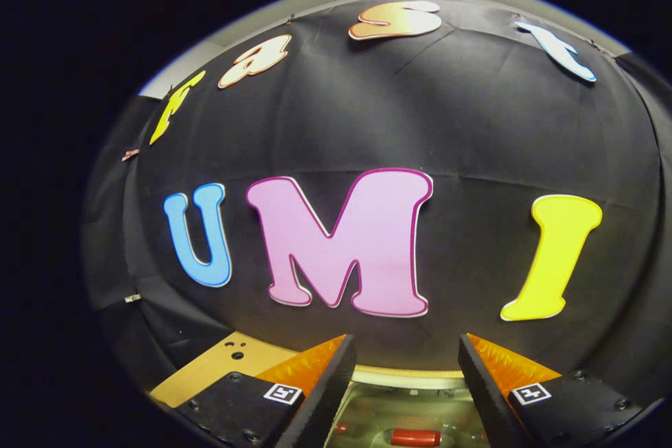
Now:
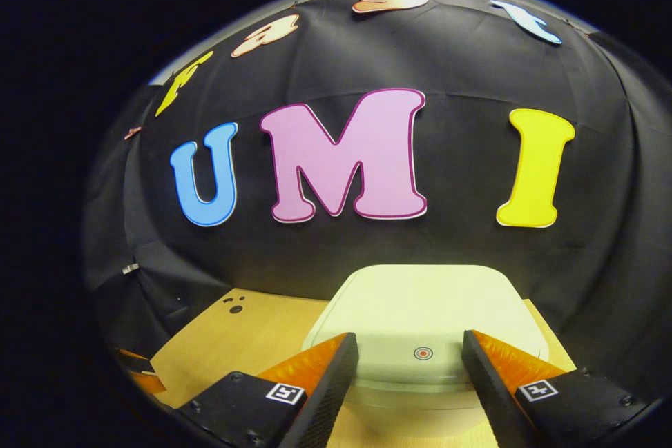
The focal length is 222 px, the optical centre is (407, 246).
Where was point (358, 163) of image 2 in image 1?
[354, 262]
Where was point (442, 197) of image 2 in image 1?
[446, 295]
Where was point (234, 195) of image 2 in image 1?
[229, 265]
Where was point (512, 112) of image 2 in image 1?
[536, 202]
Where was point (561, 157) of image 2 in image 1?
[581, 249]
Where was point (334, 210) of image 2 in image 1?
[331, 302]
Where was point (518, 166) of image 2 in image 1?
[532, 264]
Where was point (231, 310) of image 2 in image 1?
[232, 355]
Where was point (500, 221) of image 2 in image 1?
[504, 318]
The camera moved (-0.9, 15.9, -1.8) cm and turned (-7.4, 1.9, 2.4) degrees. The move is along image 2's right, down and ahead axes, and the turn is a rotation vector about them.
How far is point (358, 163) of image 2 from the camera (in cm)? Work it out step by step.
Match in image 1: (354, 262)
Lens distortion: too large to triangulate
Depth by eye ≈ 38.1 cm
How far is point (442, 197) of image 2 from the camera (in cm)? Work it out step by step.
Match in image 1: (446, 295)
Lens distortion: too large to triangulate
Depth by eye ≈ 41.9 cm
